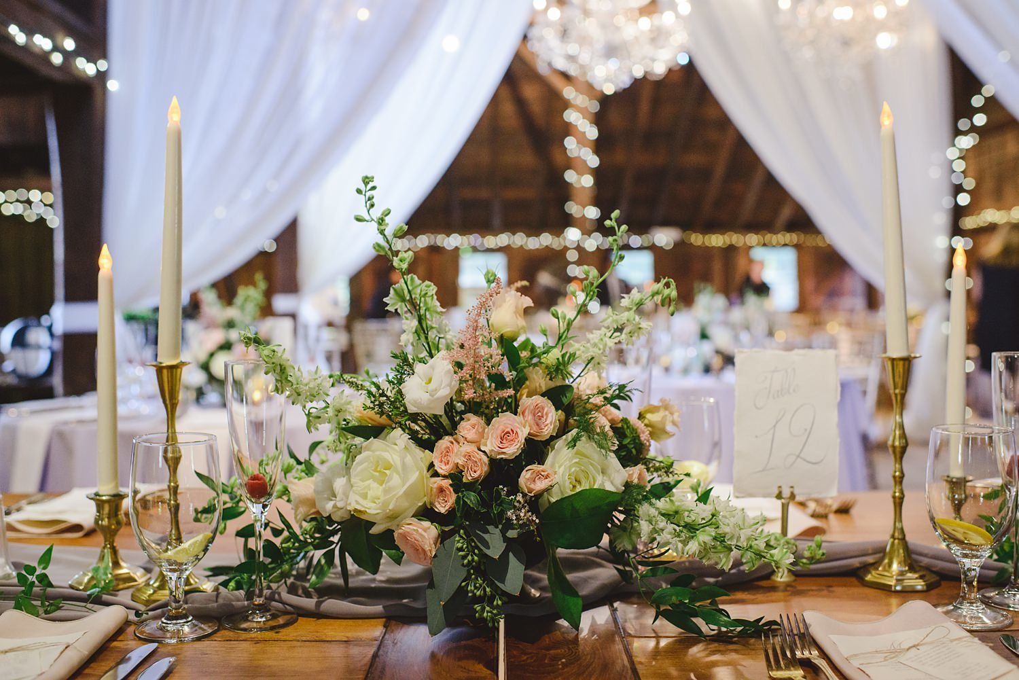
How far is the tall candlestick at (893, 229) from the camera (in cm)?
114.0
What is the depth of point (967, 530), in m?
0.934
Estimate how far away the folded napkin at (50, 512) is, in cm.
137.5
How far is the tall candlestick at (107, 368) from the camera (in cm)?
109.1
